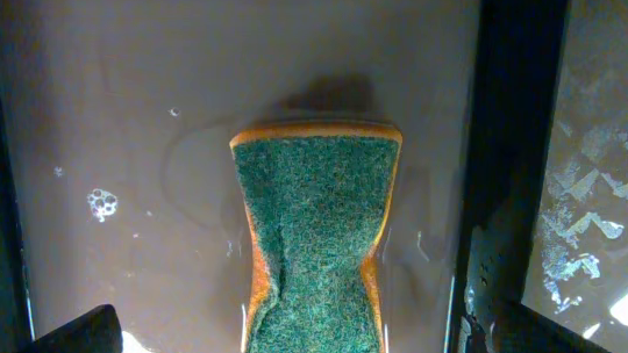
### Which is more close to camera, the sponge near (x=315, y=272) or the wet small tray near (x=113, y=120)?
The sponge is closest.

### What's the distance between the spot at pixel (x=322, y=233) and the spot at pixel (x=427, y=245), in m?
Close to 0.051 meters.

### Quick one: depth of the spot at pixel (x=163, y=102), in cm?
The camera is 13.9 centimeters from the spot at pixel (x=163, y=102).

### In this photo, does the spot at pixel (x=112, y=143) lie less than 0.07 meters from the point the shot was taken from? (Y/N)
N

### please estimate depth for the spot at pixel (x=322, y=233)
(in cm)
Roughly 11.5 centimeters.

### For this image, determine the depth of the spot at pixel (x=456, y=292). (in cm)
That's 14.4 centimeters.

